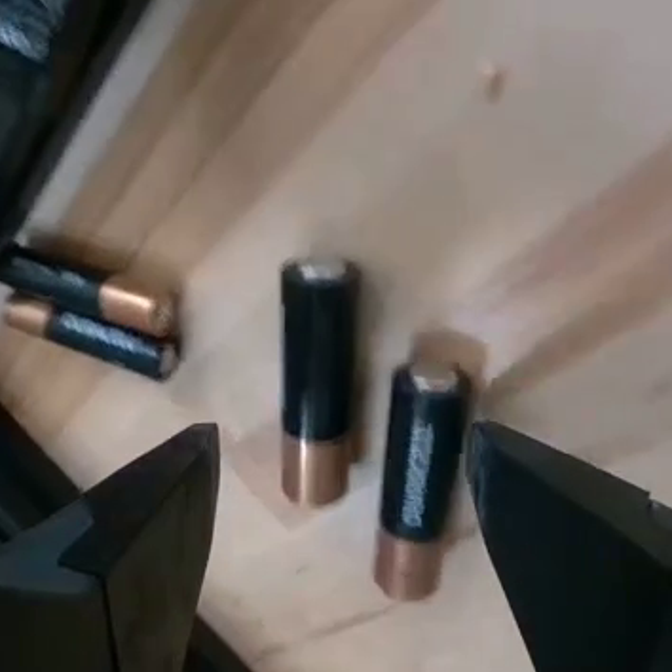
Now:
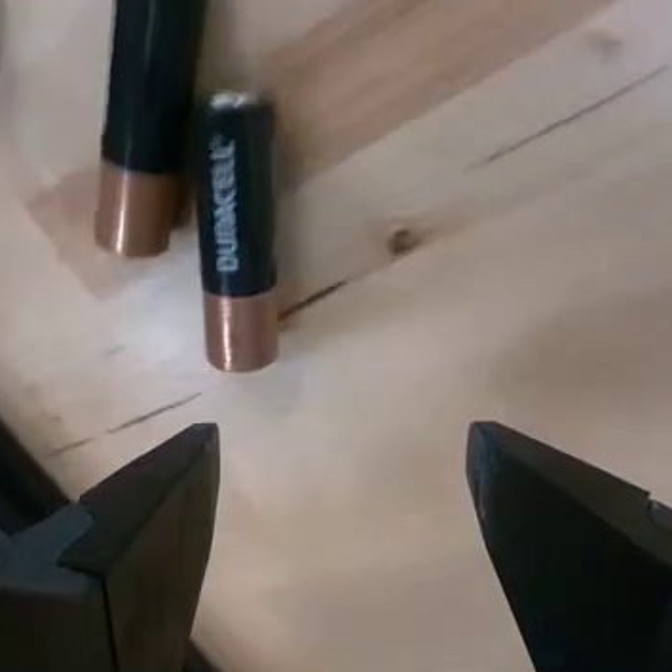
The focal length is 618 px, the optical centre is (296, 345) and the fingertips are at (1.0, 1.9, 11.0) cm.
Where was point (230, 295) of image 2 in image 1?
[407, 538]
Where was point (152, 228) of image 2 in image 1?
[332, 480]
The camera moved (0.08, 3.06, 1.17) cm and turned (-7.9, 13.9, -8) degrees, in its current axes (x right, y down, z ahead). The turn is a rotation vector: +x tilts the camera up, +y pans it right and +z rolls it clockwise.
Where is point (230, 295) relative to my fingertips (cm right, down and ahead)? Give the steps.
Same point in image 1: (407, 538)
Lens distortion: small
Without the rotation = (407, 538) rotated by (7.9, -13.9, 8) degrees = (234, 449)
Parallax in y = 449 - 295 = 154 px
Pixels from centre = 449 - 345 = 104 px
Depth = (focal length * move down - pixels from centre * move ahead) / parallax = (618 * 3.06 - 104 * 1.17) / 154 = (1891.08 - 121.68) / 154 = 1769.4 / 154 = 11.5 cm
Right of the camera = (x - centre x) * depth / focal length = (230 - 296) * 11.5 / 618 = -1.2 cm
Down from the camera = (y - centre y) * depth / focal length = (295 - 345) * 11.5 / 618 = -0.9 cm
From the fingertips = (right, down, depth) - fingertips = (-1.2, -0.9, 11.5) - (1.0, 1.9, 11.0) = (-2.2, -2.8, 0.5) cm
Between the fingers? no
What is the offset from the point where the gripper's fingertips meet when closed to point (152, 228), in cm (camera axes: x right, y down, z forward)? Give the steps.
Same point in image 1: (332, 480)
Lens distortion: small
Without the rotation = (332, 480) rotated by (7.9, -13.9, 8) degrees = (168, 387)
Parallax in y = 387 - 228 = 159 px
Pixels from centre = 387 - 345 = 42 px
Depth = (focal length * move down - pixels from centre * move ahead) / parallax = (618 * 3.06 - 42 * 1.17) / 159 = (1891.08 - 49.14) / 159 = 1841.94 / 159 = 11.6 cm
Right of the camera = (x - centre x) * depth / focal length = (152 - 296) * 11.6 / 618 = -2.7 cm
Down from the camera = (y - centre y) * depth / focal length = (228 - 345) * 11.6 / 618 = -2.2 cm
From the fingertips = (right, down, depth) - fingertips = (-2.7, -2.2, 11.6) - (1.0, 1.9, 11.0) = (-3.7, -4.1, 0.6) cm
Between the fingers? no
